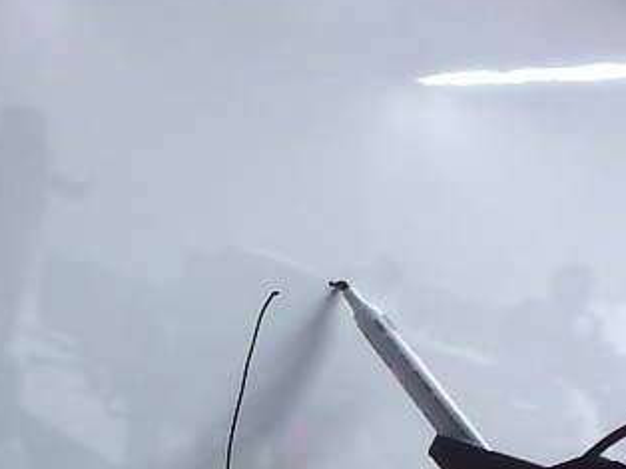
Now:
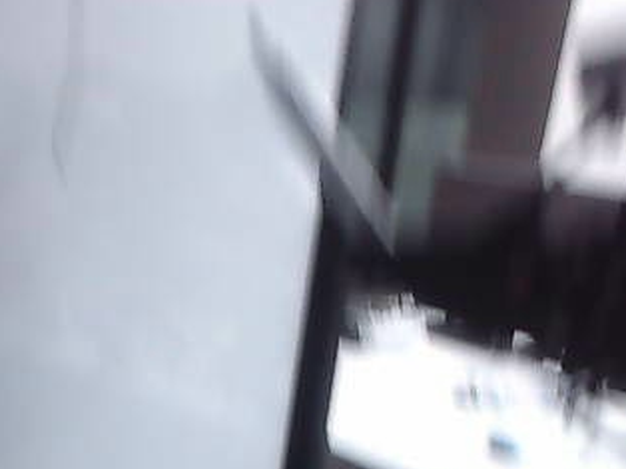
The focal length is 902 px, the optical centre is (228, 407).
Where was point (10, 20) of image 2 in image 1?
[359, 389]
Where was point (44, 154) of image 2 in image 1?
out of view
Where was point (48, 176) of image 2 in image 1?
out of view
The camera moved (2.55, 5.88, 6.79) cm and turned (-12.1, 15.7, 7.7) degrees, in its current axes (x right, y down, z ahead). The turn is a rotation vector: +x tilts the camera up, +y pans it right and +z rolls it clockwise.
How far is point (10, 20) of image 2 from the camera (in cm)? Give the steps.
In image 1: (359, 389)
Lens distortion: small
With the camera's turn undone = (359, 389) rotated by (12.1, -15.7, -7.7) degrees = (93, 193)
Parallax in y = 193 - 20 = 173 px
Pixels from centre = 193 - 407 = -214 px
Depth = (focal length * move down - pixels from centre * move ahead) / parallax = (902 * 5.88 - (-214) * 6.79) / 173 = (5303.76 - (-1453.06)) / 173 = 6756.82 / 173 = 39.1 cm
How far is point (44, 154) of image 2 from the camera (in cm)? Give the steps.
In image 1: out of view, so can't triangulate
Depth by eye ~ 43.3 cm
